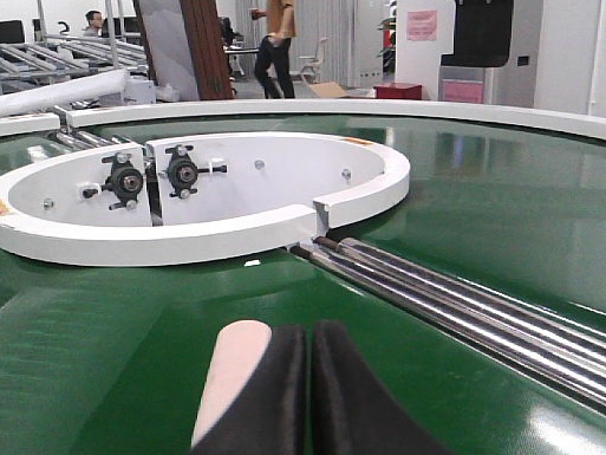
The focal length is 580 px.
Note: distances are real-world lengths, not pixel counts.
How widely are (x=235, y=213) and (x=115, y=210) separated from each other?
0.24m

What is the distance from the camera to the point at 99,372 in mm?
458

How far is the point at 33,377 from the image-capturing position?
454 millimetres

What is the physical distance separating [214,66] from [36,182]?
1256mm

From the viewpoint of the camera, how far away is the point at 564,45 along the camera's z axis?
3.30 m

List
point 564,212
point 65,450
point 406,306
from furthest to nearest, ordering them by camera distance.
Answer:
point 564,212 > point 406,306 > point 65,450

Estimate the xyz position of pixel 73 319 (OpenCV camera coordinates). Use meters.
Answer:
(-0.209, 0.084, 0.538)

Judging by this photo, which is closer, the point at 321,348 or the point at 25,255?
the point at 321,348

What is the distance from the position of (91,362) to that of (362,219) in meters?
0.39

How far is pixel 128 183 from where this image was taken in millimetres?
1061

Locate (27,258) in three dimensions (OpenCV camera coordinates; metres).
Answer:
(-0.315, 0.035, 0.676)

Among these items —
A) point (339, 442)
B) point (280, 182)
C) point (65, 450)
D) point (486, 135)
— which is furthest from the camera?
point (486, 135)

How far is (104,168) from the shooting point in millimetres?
1045

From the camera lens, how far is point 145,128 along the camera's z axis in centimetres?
152.1

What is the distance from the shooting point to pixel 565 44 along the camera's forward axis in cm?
329.9

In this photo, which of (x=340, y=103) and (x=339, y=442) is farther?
(x=340, y=103)

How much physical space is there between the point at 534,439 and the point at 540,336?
13.2 cm

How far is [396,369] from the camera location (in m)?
0.45

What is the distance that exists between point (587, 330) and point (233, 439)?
1.604ft

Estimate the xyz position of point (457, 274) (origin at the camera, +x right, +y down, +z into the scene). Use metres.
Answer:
(0.162, 0.049, 0.612)

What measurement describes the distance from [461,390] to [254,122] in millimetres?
1254

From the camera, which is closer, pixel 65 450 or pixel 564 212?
pixel 65 450

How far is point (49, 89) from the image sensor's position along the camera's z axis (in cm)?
187.5
